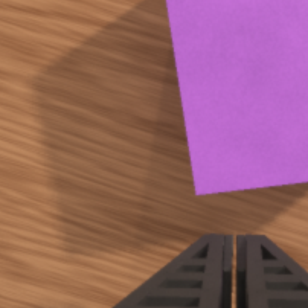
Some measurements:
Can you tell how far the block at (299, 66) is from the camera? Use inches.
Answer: 5.8 inches
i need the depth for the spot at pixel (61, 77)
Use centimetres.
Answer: 20.2 centimetres
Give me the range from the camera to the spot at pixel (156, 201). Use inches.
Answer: 8.2 inches
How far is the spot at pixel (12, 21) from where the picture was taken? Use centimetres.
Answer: 20.0 centimetres
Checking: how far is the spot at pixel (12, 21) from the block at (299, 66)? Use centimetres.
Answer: 9.4 centimetres
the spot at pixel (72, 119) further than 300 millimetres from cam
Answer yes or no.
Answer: no
